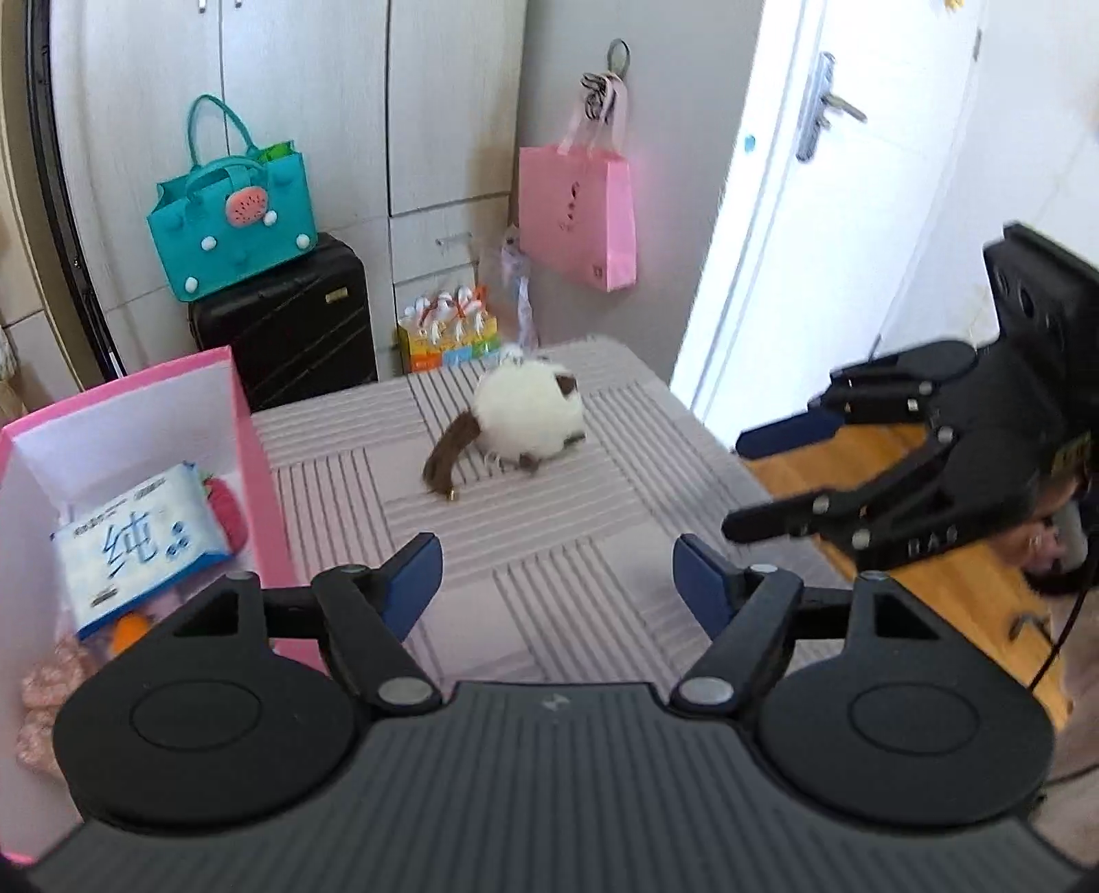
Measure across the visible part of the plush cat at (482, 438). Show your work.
Physical size: about 13.2 cm
Opposite edges: (423, 478), (575, 378)
Size in pixels = sqrt((575 - 423)^2 + (478 - 378)^2) = 182 px
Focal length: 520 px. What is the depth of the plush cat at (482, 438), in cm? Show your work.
Depth = focal length * physical size / size in pixels = 520 * 13.2 / 182 = 37.7 cm
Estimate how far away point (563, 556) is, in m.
0.332
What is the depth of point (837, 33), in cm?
59.4
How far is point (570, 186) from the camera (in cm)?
95.3
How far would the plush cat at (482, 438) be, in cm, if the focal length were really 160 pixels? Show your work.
Depth = focal length * physical size / size in pixels = 160 * 13.2 / 182 = 11.6 cm
